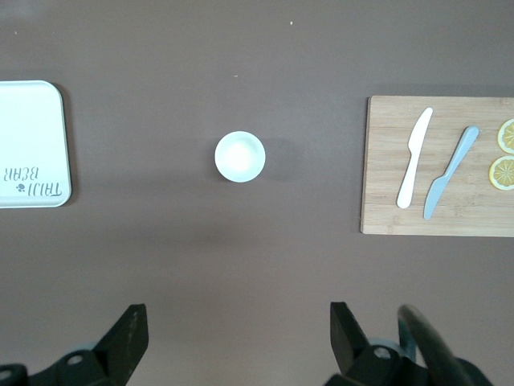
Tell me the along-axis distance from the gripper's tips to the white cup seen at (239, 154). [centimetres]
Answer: 33.6
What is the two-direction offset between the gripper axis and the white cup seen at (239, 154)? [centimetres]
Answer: left 1.6 and up 8.3
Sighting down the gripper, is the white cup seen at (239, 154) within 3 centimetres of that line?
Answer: no
